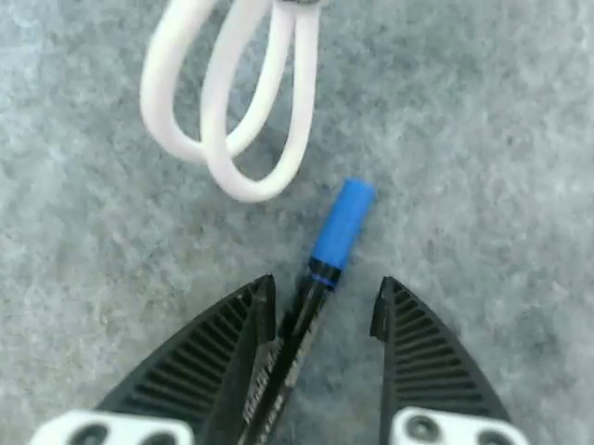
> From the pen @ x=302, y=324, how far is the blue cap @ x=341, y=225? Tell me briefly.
roughly 3.1 centimeters
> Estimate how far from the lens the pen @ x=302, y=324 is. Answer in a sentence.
Its depth is about 12.1 centimeters.
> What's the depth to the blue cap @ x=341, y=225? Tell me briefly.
12.4 centimeters or so.
